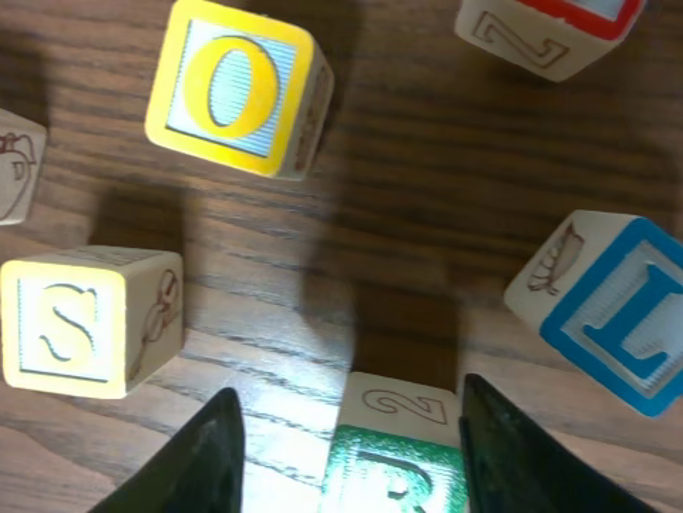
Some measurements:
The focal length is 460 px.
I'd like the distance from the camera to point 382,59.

4.6 in

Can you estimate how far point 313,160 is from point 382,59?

1.2 in

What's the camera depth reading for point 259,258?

5.0 in

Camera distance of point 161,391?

5.3 in

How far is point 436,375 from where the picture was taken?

4.9 in

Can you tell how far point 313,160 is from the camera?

4.8 in

